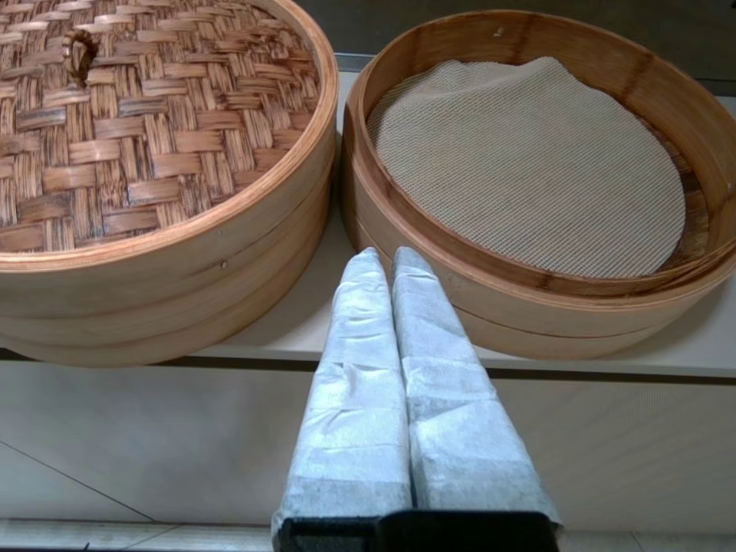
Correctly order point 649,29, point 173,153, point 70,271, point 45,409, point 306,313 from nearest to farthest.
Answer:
point 70,271 < point 173,153 < point 306,313 < point 45,409 < point 649,29

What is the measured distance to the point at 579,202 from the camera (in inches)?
13.76

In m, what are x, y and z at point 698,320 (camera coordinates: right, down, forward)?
(0.223, 0.030, 0.342)

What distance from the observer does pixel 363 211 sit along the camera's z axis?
30.6 centimetres

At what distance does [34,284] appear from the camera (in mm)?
202

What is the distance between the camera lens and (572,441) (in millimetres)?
464

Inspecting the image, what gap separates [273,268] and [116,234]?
0.291ft

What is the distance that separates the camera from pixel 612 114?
0.401 m

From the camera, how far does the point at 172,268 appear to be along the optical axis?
0.726 feet

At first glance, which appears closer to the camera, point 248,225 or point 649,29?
point 248,225

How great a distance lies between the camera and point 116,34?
0.945 ft

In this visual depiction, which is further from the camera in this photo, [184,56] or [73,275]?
[184,56]

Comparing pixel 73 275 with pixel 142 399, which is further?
pixel 142 399

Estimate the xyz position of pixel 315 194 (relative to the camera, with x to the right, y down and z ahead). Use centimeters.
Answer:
(-3.0, -4.6, 28.1)

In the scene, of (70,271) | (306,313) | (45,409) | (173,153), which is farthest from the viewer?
(45,409)

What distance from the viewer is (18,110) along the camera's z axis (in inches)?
9.71

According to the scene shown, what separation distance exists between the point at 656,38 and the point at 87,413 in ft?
2.172

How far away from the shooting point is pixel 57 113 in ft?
0.813

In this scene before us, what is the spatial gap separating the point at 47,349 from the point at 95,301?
2.75 inches

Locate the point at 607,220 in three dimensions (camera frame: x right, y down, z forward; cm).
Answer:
(16.2, -3.8, 34.3)

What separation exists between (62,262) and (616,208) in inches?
13.28

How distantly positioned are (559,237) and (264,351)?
20.6 centimetres

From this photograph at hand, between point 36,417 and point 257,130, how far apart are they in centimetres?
35.0
